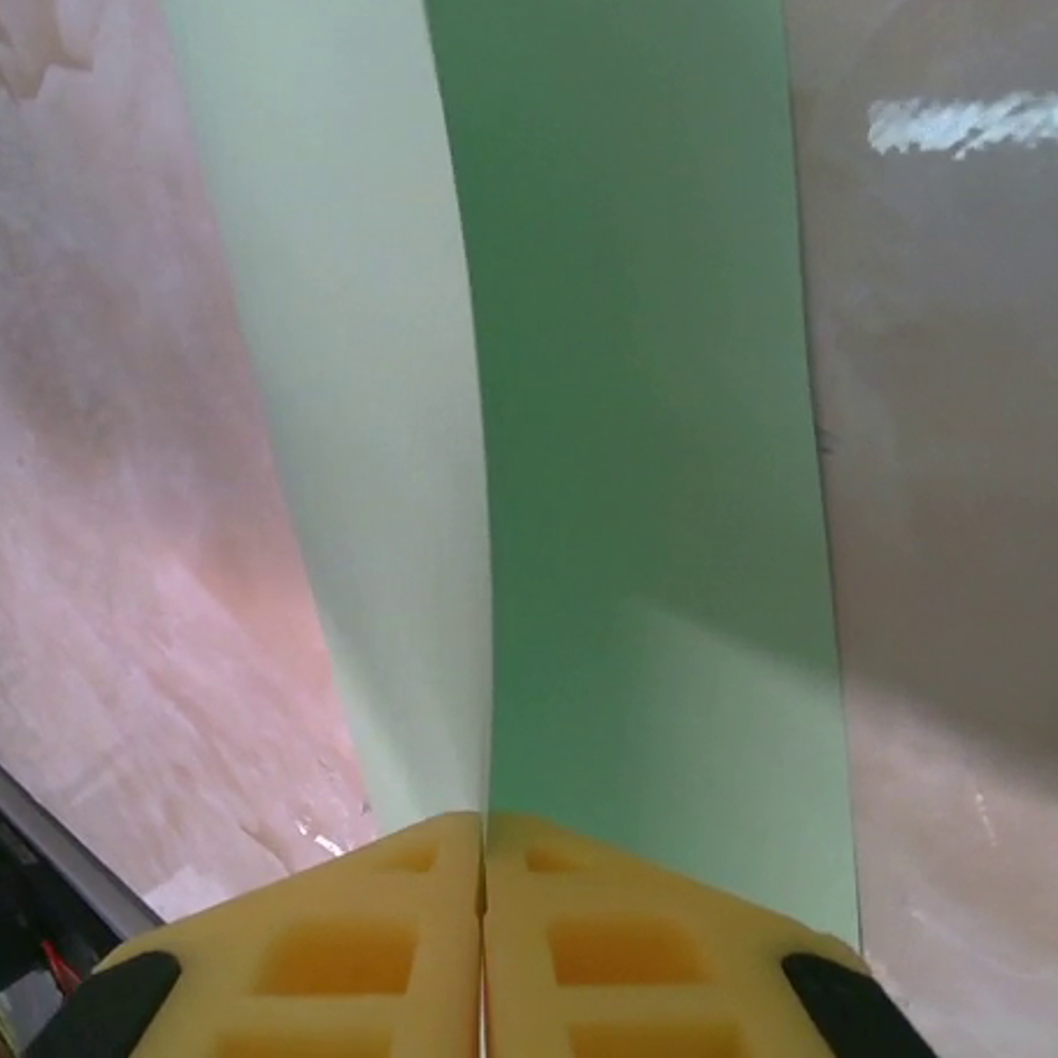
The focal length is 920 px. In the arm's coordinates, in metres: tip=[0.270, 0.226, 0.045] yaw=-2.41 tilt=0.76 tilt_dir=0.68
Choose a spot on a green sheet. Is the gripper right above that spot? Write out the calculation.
Green sheet: pixel (612, 70)
Where the gripper would land: (663, 715)
Gap right in the picture ≈ -0.012 m
Gap up in the picture ≈ 0.074 m
Picture right, in the arm's axes = (cos(yaw), sin(yaw)) = (cos(-2.41), sin(-2.41)) = (-0.744, -0.668)
Picture up, in the arm's axes = (-sin(yaw), cos(yaw)) = (0.668, -0.744)
Move = gap right * picture right + gap up * picture up = -0.012 * (-0.744, -0.668) + 0.074 * (0.668, -0.744) = (0.058, -0.047) m
Target = tip + move = (0.270, 0.226) + (0.058, -0.047) = (0.328, 0.179) m
Length of the move = sqrt(0.058^2 + (-0.047)^2) = 0.075 m
Lined up (within 0.02 m)? 0.075 >= 0.02, so no
